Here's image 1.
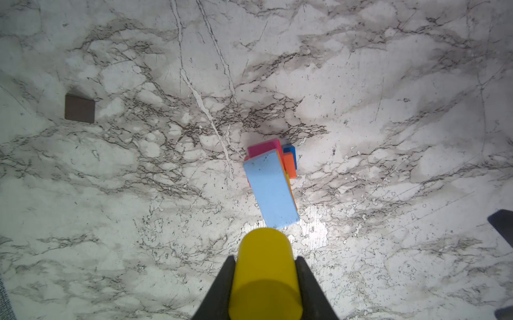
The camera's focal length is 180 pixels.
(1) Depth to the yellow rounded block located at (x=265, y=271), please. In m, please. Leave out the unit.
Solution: 0.072
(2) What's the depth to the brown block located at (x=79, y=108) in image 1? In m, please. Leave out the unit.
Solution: 0.239
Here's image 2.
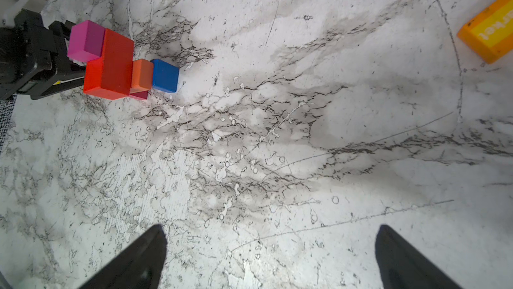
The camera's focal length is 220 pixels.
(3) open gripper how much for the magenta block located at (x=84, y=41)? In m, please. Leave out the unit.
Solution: 0.033
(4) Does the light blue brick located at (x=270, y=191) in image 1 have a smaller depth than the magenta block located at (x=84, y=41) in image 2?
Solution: Yes
